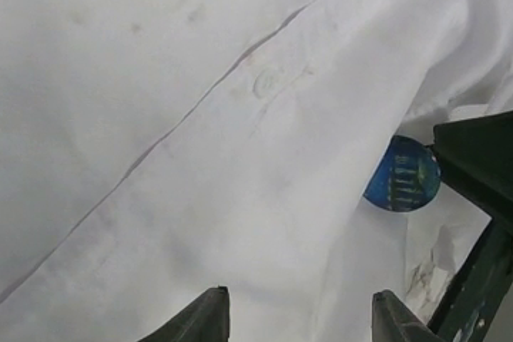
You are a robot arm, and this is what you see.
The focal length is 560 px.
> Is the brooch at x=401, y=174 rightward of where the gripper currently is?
yes
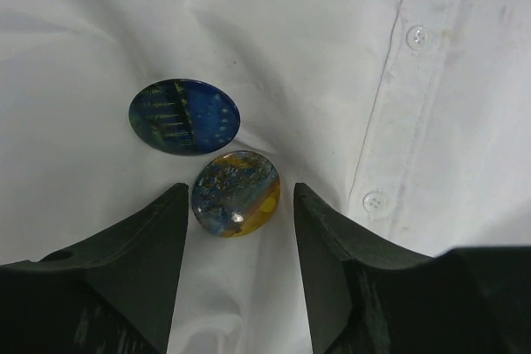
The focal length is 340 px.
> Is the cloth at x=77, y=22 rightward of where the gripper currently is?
no
